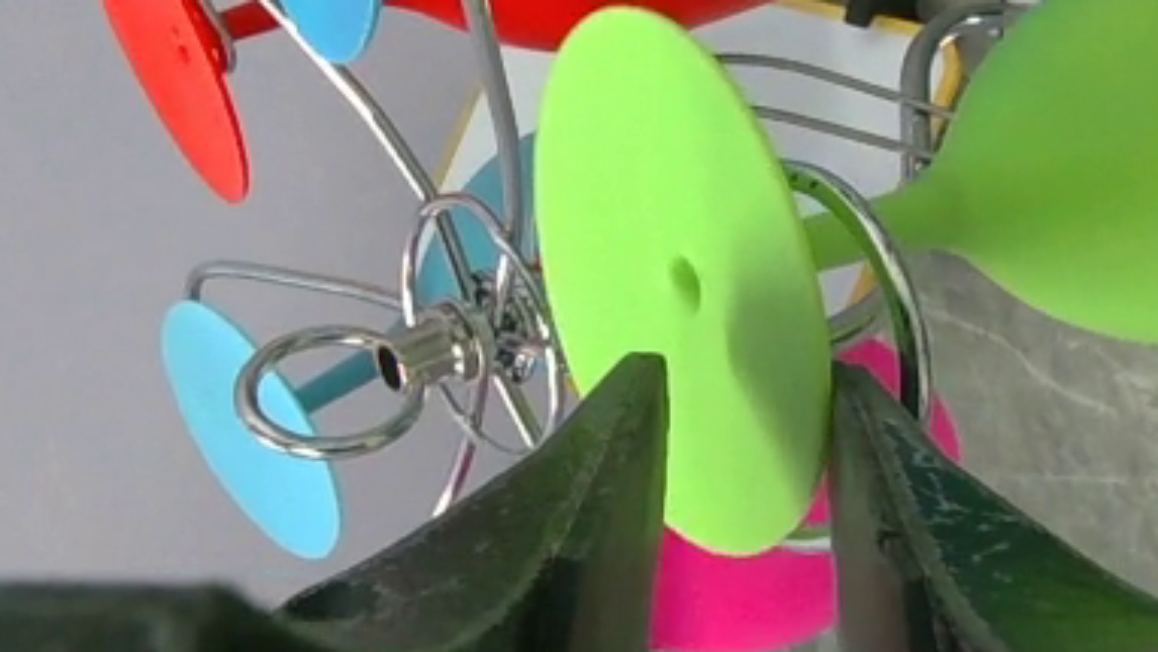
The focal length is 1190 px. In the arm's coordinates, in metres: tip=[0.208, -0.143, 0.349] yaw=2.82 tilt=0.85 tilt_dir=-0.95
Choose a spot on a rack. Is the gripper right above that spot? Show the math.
Rack: pixel (401, 368)
Going straight down, the gripper lands at: (767, 388)
Offset right in the picture ≈ -0.098 m
Offset up in the picture ≈ -0.036 m
Picture right, in the arm's axes = (cos(yaw), sin(yaw)) = (cos(2.82), sin(2.82)) = (-0.949, 0.316)
Picture up, in the arm's axes = (-sin(yaw), cos(yaw)) = (-0.316, -0.949)
Move = offset right × picture right + offset up × picture up = -0.098 × (-0.949, 0.316) + (-0.036) × (-0.316, -0.949) = (0.104, 0.003) m
Target = tip + move = (0.208, -0.143) + (0.104, 0.003) = (0.312, -0.140) m
Length of the move = √(0.104² + 0.003²) = 0.104 m
Lined up (within 0.02 m)? 0.104 ≥ 0.02, so no
